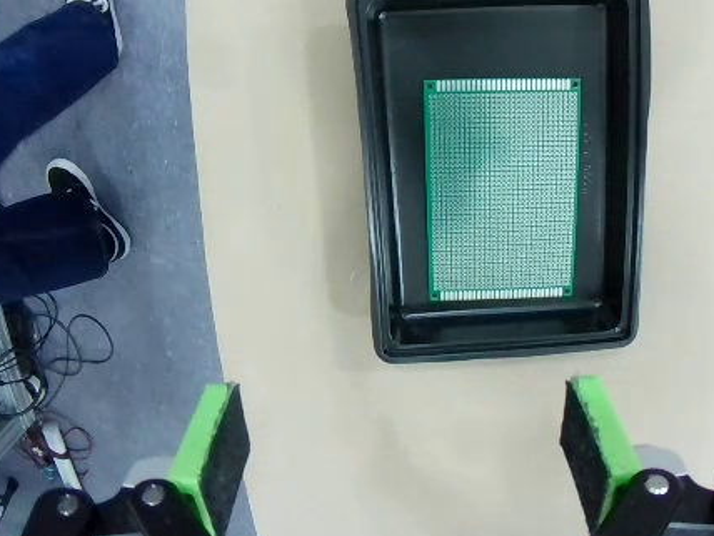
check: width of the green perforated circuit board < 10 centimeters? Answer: yes
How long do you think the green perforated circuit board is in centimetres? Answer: 11.8 centimeters
